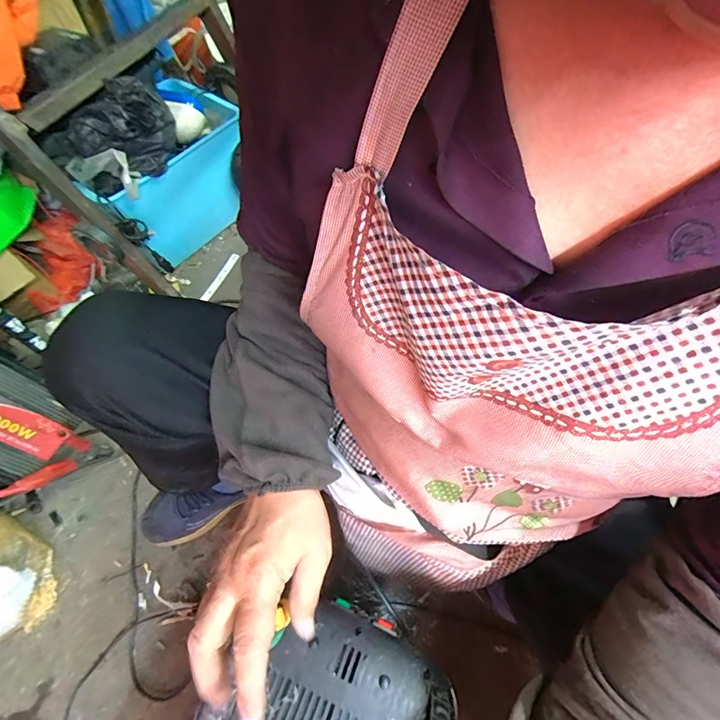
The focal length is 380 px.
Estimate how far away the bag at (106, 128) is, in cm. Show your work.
Endpoints: (38, 136), (176, 136)
Real span ~ 27.7 cm
Span in the image = 176 - 38 = 138 px
Depth = focal length * real span / span in the image = 380 * 27.7 / 138 = 76.3 cm
